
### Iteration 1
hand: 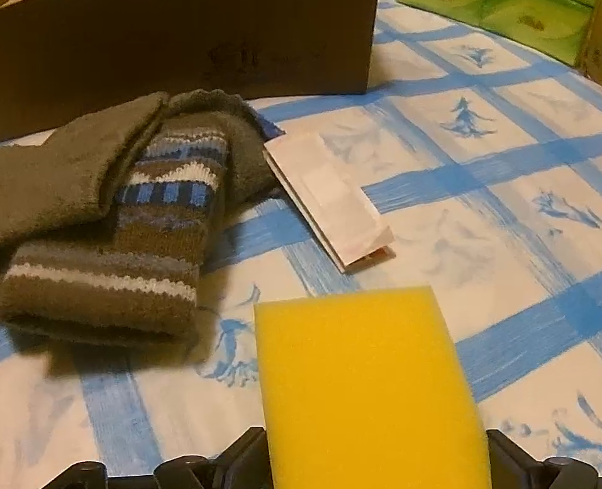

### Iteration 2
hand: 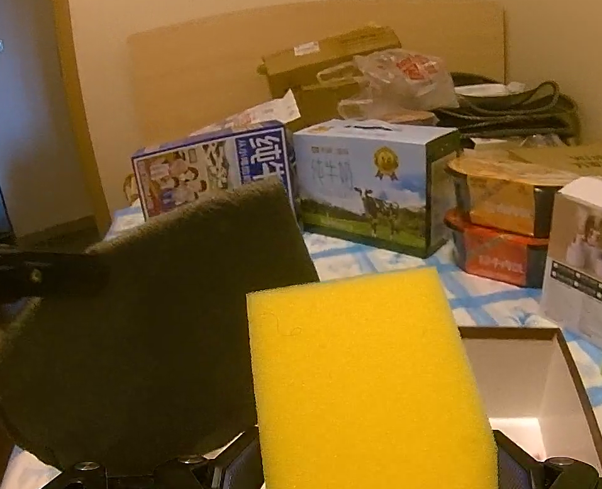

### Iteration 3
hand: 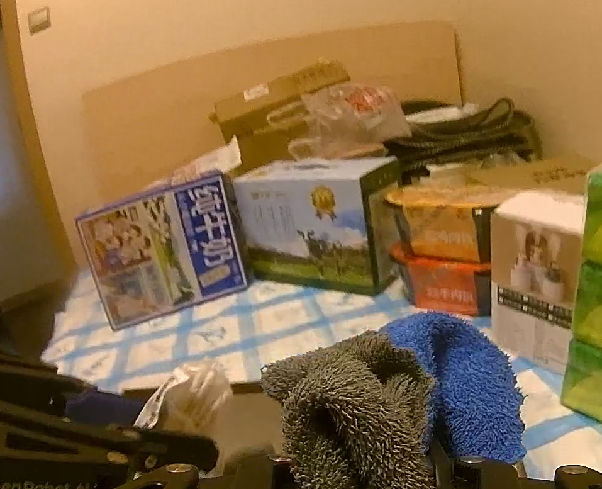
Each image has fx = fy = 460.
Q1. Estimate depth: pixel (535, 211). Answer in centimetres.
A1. Approximately 47.1 cm

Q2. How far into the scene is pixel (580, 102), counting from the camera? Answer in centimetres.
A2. Approximately 106.0 cm

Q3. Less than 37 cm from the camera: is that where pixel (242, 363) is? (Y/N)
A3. N

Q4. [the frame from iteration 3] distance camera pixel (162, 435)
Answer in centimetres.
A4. Approximately 16.0 cm

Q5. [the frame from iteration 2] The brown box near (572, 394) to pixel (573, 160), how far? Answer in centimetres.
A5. Approximately 86.8 cm

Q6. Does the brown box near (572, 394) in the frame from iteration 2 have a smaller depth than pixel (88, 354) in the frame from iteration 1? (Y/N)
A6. N

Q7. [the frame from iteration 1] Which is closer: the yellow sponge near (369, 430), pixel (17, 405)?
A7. The yellow sponge near (369, 430)

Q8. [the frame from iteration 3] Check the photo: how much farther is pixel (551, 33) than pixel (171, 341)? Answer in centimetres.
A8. Approximately 35.1 cm

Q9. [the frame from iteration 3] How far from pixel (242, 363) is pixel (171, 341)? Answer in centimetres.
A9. Approximately 16.4 cm

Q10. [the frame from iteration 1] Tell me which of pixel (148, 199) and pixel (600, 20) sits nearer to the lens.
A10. Pixel (148, 199)

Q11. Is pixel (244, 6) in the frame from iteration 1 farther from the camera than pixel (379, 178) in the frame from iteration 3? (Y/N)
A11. N

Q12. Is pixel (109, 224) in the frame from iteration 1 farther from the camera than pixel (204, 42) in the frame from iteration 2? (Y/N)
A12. N

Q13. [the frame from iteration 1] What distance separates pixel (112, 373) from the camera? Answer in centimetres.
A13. Approximately 18.9 cm

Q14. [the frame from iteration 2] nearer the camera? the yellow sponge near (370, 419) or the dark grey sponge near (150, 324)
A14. The yellow sponge

